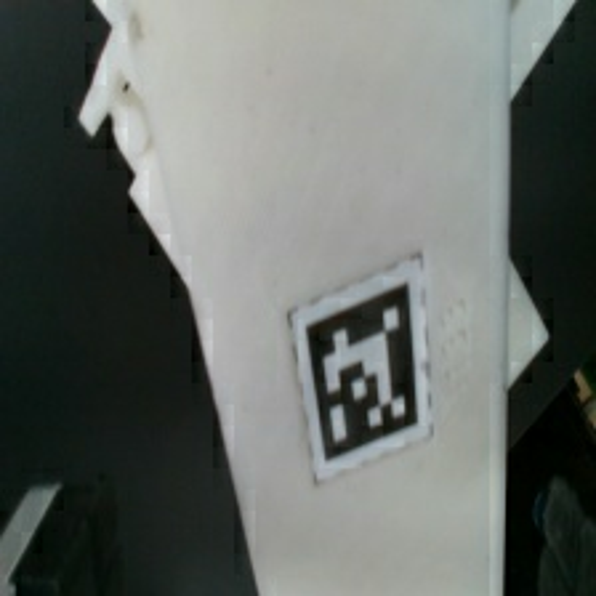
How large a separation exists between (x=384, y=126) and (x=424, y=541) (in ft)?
0.192

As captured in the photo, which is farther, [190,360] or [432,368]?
[190,360]

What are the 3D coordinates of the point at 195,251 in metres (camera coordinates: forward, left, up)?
(0.075, 0.019, 0.004)

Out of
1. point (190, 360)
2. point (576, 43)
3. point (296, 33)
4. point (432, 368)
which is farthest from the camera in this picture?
point (190, 360)

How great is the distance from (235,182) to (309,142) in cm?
1.3

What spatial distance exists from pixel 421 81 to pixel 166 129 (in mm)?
42

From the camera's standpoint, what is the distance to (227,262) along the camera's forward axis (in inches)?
3.00

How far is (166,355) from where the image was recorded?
282mm

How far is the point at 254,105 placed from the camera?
0.069 m

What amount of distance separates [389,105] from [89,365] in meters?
0.266

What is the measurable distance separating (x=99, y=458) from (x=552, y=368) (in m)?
0.326

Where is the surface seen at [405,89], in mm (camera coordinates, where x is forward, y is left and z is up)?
(70, -17, 19)

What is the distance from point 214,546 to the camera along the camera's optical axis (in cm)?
33.5

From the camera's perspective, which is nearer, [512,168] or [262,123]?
[262,123]

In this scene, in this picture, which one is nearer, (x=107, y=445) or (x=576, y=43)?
(x=576, y=43)

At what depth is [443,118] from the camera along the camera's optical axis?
0.071m

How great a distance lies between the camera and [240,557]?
0.341 meters

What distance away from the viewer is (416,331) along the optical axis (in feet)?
0.272

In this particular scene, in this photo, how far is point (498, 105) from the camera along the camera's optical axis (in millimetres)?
72

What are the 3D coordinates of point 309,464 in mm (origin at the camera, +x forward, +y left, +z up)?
(90, -2, -21)

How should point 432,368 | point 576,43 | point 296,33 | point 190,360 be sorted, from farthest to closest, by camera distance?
point 190,360
point 576,43
point 432,368
point 296,33

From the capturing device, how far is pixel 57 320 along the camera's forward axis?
0.879 ft

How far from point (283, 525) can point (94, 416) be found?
0.243 metres
